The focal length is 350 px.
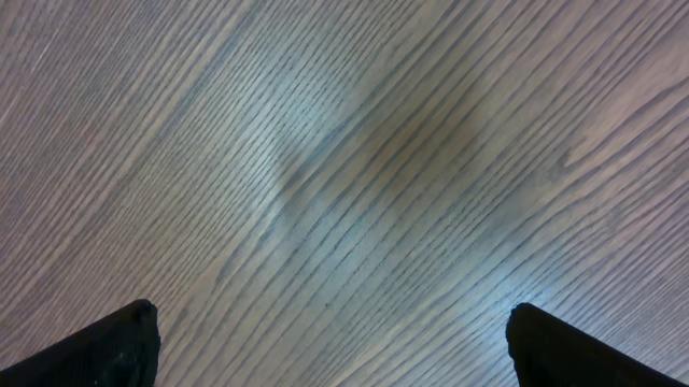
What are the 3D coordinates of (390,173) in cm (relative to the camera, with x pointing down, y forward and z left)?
(-1.2, 22.3, -3.1)

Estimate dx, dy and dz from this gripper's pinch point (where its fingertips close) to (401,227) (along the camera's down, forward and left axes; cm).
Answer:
(-1.2, 13.5, -3.9)

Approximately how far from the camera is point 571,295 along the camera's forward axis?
0.234 m

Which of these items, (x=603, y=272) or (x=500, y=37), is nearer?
(x=500, y=37)

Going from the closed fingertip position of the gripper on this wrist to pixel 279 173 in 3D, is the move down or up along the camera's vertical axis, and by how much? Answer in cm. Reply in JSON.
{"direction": "up", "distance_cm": 4.7}

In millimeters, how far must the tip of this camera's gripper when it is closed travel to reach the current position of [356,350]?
175

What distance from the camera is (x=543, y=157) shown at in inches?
8.53

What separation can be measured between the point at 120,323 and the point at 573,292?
26.1 cm

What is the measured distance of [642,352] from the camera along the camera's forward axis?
239 millimetres

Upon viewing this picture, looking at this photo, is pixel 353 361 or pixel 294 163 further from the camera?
pixel 353 361

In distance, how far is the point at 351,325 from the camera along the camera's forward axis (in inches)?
9.70

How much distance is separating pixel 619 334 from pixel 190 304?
0.986 feet

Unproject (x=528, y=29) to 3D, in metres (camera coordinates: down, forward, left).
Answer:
(-0.095, 0.202, -0.109)

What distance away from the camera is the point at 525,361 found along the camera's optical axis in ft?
0.286

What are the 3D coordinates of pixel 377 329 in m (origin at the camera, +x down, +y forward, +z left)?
(0.097, 0.246, -0.025)

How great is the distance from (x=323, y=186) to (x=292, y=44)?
89 millimetres

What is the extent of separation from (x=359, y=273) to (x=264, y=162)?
98 mm

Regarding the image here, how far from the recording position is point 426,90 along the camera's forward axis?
0.212 meters

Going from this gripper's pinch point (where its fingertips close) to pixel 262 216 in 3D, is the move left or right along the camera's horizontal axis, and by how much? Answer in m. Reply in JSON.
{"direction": "left", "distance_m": 0.053}

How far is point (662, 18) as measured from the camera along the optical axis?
0.198m

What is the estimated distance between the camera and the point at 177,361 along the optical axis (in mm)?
260

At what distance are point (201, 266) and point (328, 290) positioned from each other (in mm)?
90

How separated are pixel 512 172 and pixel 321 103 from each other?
128 mm

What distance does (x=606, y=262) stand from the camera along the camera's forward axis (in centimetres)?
22.8
